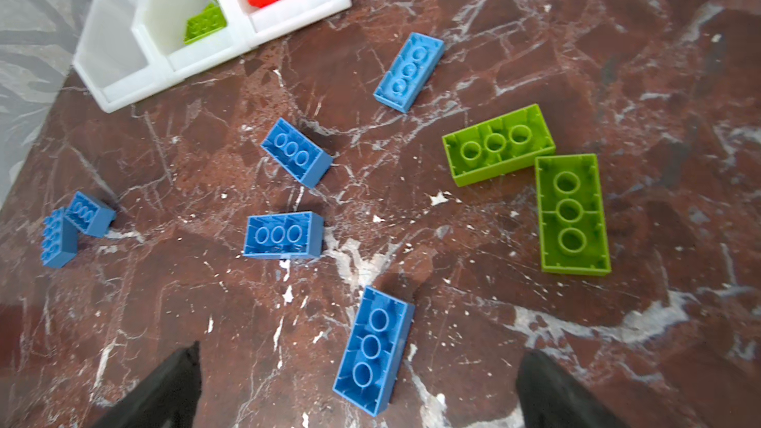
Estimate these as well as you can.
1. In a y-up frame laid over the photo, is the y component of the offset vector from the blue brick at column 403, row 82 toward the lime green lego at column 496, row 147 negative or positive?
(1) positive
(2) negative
2
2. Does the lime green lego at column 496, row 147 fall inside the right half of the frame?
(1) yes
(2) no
1
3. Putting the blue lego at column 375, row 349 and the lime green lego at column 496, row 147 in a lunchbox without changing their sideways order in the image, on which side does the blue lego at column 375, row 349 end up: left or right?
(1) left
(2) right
1
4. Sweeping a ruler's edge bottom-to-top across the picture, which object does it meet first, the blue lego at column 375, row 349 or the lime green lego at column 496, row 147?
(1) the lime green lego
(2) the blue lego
2
